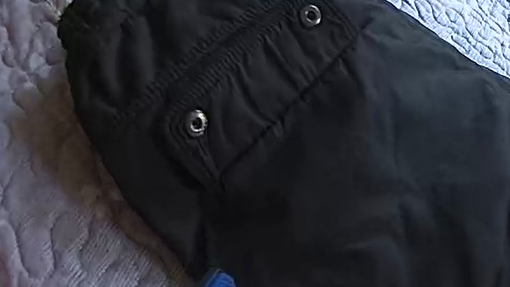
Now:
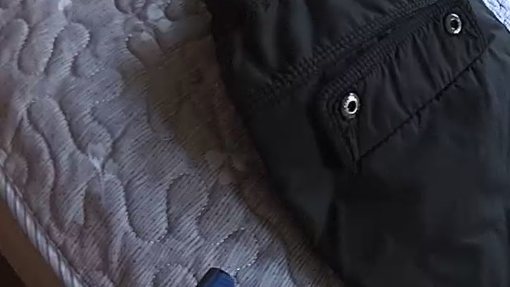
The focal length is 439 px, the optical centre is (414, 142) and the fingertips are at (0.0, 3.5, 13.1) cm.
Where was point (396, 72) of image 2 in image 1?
[246, 80]
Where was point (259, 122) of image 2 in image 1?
[111, 154]
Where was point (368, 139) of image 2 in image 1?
[224, 154]
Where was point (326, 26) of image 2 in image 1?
[169, 46]
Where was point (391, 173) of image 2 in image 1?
[255, 186]
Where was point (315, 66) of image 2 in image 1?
[158, 90]
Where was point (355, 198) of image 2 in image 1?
[220, 216]
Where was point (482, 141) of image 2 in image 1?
[358, 136]
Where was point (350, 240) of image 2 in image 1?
[219, 261]
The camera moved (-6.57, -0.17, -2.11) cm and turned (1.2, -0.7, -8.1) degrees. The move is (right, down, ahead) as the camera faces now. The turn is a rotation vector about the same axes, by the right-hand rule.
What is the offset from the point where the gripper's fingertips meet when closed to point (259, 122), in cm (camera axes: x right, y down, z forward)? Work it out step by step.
Match in image 1: (111, 154)
Lens distortion: too large to triangulate
Estimated depth ≈ 18.7 cm
Right of the camera ≈ -6.9 cm
Down from the camera ≈ -0.9 cm
From the fingertips = (right, down, depth) - fingertips = (-6.9, -0.9, 18.7) - (0.0, 3.5, 13.1) = (-6.9, -4.4, 5.6) cm
Between the fingers? no
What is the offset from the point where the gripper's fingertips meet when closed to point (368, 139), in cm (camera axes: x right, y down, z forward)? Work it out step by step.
Match in image 1: (224, 154)
Lens distortion: too large to triangulate
Estimated depth ≈ 21.7 cm
Right of the camera = (x - centre x) * depth / focal length = (368 - 414) * 21.7 / 439 = -2.3 cm
Down from the camera = (y - centre y) * depth / focal length = (139 - 142) * 21.7 / 439 = -0.1 cm
From the fingertips = (right, down, depth) - fingertips = (-2.3, -0.1, 21.7) - (0.0, 3.5, 13.1) = (-2.3, -3.6, 8.6) cm
Between the fingers? no
